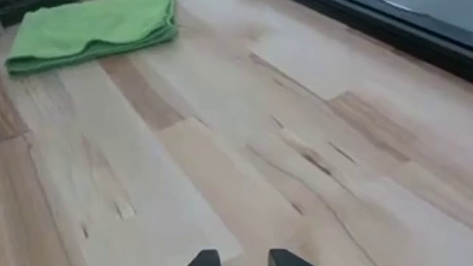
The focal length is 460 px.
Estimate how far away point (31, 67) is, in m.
0.505
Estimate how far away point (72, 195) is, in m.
0.344
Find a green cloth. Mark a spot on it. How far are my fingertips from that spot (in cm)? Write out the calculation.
Where the fingertips would meet: pixel (243, 264), depth: about 10.9 cm
Green cloth: pixel (76, 33), depth: about 53.1 cm
Forward = object depth - fingertip depth = 53.1 - 10.9 = 42.2 cm
Right of the fingertips: about -15.2 cm
Down from the fingertips: about -19.5 cm
Total distance = sqrt(forward^2 + right^2 + down^2) = sqrt(42.2^2 + (-15.2)^2 + (-19.5)^2) = 48.9 cm
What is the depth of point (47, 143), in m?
0.402
